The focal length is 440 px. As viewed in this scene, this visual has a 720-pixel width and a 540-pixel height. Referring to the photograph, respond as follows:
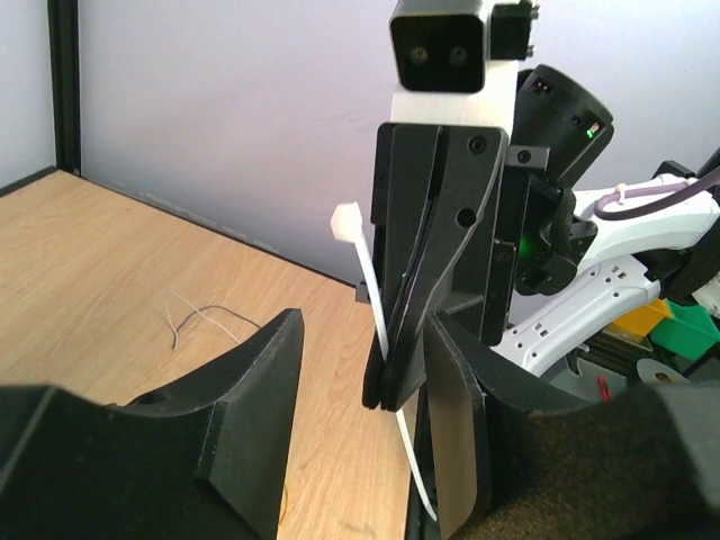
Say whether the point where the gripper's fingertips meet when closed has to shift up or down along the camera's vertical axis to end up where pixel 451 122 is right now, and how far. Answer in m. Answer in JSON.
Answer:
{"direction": "up", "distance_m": 0.084}

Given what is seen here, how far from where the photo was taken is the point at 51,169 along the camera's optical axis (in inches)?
30.65

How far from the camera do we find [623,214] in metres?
0.36

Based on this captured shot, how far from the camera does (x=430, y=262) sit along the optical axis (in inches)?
6.81

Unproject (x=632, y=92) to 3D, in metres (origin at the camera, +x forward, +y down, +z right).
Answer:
(0.601, -0.246, 0.376)

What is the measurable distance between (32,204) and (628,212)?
805mm

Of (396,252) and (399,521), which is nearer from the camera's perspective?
(396,252)

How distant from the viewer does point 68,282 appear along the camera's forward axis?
23.16 inches

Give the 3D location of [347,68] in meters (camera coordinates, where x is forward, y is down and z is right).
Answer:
(0.657, -0.304, -0.020)

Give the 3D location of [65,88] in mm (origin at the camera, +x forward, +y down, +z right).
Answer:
(733, -308, -496)

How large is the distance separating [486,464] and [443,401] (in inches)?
1.45

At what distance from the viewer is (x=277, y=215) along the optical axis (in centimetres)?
82.1

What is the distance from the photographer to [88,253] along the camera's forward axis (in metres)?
0.64

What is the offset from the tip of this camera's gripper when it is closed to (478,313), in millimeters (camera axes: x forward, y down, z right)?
(53, 1, 61)

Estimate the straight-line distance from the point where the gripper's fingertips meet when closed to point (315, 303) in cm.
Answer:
58.1

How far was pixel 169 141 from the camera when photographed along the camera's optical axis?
776mm

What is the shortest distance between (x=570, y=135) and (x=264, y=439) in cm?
23.2

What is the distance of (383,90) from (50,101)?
565mm

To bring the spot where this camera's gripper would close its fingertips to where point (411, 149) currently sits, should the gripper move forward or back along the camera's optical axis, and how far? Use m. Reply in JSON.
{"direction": "forward", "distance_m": 0.041}

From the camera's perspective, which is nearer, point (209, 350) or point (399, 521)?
point (399, 521)

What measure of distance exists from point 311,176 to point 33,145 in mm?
473

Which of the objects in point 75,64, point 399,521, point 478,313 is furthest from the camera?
point 75,64

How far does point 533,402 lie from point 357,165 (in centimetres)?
69.9

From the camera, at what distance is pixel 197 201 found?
835mm

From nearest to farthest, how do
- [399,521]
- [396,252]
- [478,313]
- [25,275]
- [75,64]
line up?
[396,252] → [478,313] → [399,521] → [25,275] → [75,64]

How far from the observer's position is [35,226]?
0.65m

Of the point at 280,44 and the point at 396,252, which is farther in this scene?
the point at 280,44
